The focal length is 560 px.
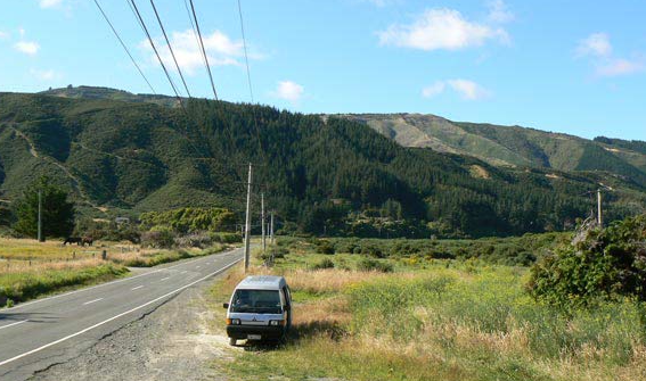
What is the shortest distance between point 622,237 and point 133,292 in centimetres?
2362

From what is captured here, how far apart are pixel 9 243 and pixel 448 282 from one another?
54.9m

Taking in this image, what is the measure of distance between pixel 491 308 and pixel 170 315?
12325 mm

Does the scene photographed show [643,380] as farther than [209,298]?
No

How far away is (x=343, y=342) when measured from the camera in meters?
14.2

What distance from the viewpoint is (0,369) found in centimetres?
1099

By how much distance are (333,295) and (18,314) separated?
43.7 ft

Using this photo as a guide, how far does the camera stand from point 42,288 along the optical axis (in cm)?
2718

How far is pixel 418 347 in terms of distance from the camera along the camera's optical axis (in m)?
12.4

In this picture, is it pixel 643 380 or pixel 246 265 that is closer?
pixel 643 380

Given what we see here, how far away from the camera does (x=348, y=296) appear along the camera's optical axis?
21578 mm

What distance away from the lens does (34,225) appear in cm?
7730

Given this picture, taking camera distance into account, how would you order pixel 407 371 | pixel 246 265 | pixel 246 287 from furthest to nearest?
1. pixel 246 265
2. pixel 246 287
3. pixel 407 371

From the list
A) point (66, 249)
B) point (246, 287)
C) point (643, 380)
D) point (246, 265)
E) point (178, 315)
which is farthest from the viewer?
point (66, 249)

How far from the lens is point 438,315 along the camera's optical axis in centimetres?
1391

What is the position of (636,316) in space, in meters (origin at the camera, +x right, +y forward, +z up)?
(6.46, 11.55, -2.61)

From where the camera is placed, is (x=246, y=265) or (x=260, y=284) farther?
(x=246, y=265)

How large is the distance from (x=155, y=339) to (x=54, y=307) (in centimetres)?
875

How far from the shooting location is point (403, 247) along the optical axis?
76542 mm

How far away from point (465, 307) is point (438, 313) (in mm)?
699

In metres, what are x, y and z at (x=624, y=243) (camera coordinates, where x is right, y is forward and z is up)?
(6.70, 12.43, -1.19)

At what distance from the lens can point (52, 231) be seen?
7696 centimetres

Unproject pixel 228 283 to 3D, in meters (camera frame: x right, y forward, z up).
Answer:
(-5.49, 32.17, -5.43)
